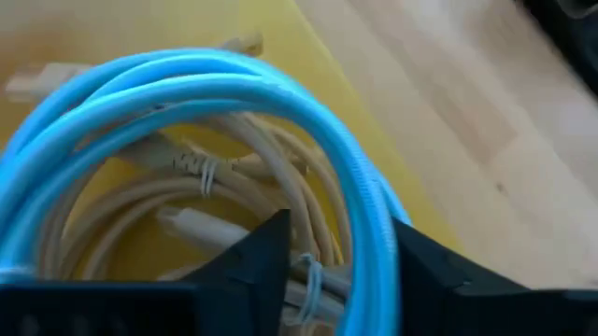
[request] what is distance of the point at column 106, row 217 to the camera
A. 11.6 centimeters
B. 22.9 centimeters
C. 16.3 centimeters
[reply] A
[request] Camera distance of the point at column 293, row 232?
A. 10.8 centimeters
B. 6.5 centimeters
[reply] A
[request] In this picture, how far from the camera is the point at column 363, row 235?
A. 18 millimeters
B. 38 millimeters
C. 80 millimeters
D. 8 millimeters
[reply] C
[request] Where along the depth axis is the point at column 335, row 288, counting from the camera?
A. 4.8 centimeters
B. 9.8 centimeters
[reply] B
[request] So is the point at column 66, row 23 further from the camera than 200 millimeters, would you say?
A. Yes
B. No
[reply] B
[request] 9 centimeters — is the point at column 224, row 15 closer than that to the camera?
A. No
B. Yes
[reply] A
